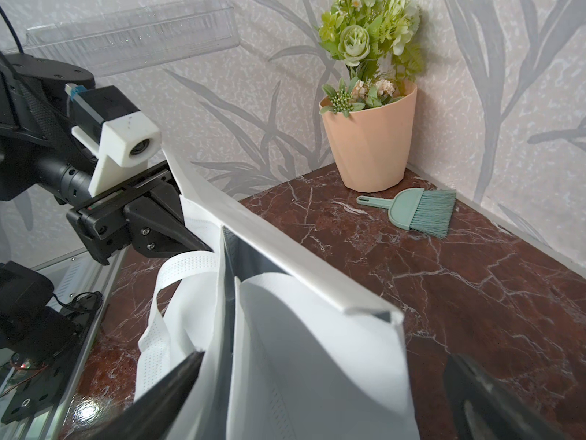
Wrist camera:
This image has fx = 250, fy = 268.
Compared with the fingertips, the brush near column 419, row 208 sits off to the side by 7.0 inches to the right.
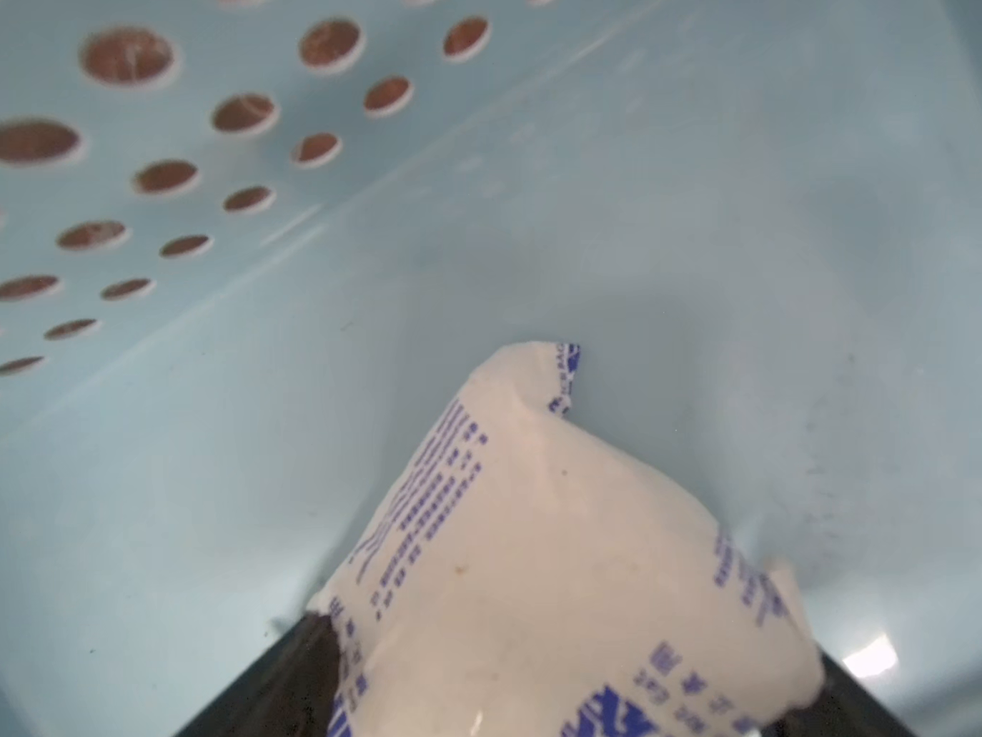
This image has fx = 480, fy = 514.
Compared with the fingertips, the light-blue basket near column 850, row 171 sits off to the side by 2.2 inches to the right.
